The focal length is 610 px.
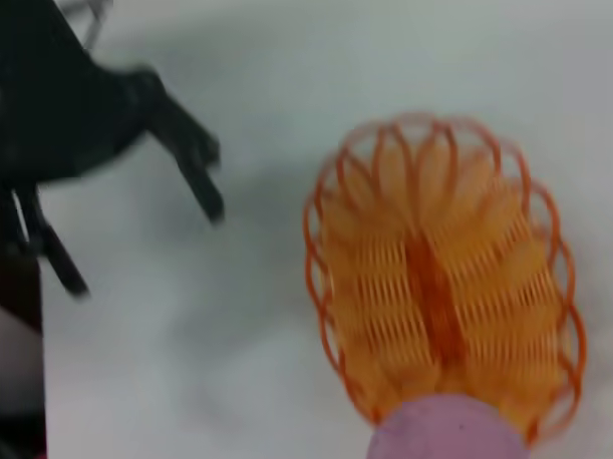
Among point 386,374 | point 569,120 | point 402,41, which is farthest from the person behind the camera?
point 402,41

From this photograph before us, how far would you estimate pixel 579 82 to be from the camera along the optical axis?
0.375 m

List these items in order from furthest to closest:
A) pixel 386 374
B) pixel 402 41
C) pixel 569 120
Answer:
pixel 402 41 > pixel 569 120 > pixel 386 374

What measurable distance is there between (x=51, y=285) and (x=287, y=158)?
0.538 feet

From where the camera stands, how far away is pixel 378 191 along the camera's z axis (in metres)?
0.344

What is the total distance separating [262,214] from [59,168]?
132 millimetres

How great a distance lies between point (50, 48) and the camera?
0.899 ft

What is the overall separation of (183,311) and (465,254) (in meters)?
0.162

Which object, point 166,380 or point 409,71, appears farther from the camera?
point 409,71

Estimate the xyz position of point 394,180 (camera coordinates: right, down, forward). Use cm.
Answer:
(5.0, -2.8, 34.4)

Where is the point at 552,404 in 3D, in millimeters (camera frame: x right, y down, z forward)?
(106, 75, 263)

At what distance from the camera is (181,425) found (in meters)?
0.320

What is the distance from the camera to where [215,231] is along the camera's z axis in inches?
14.67

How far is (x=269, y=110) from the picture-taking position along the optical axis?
409 millimetres

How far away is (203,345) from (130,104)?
138mm

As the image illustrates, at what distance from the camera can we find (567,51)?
15.25 inches

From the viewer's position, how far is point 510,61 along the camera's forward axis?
39.2 cm

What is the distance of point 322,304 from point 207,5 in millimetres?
276

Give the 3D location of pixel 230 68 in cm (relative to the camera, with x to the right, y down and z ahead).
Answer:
(-5.4, -11.4, 43.2)

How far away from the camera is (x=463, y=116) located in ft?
1.244

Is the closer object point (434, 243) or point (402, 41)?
point (434, 243)

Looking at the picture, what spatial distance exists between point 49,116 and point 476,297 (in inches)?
8.72
